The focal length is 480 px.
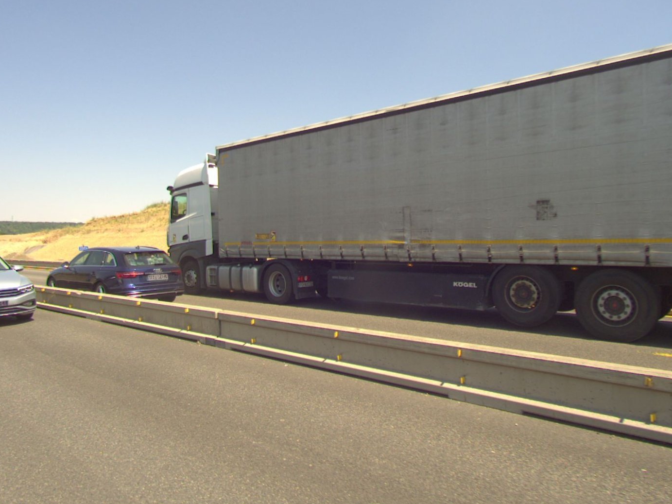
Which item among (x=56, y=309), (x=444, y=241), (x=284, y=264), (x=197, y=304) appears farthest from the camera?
(x=284, y=264)

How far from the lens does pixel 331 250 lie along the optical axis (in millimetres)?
10370

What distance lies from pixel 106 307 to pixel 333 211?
483 centimetres

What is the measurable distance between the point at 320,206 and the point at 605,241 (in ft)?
18.0

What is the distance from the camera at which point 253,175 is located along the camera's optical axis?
11854mm

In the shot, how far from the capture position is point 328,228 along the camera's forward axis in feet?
34.1

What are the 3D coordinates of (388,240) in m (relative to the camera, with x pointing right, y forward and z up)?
(1.02, 9.45, 0.21)

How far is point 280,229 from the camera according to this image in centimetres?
1131

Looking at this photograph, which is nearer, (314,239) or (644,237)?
(644,237)

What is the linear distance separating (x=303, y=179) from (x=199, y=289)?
129 inches

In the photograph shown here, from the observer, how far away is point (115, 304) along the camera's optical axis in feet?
29.1

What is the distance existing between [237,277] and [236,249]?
1.19 meters

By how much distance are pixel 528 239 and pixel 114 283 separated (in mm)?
8297

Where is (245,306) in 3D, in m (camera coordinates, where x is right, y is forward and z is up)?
(-2.14, 11.41, -1.26)

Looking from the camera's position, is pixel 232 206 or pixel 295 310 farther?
pixel 232 206

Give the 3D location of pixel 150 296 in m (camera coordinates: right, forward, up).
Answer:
(-3.79, 9.84, -0.87)

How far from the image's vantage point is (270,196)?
37.7 feet

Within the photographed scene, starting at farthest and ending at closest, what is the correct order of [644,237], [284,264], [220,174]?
[284,264] > [220,174] > [644,237]

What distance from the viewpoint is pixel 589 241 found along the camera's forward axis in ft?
23.5

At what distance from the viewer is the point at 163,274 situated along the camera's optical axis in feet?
33.1

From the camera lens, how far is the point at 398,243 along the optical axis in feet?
30.4

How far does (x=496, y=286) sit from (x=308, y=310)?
13.7 feet

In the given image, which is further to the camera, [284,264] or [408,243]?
[284,264]
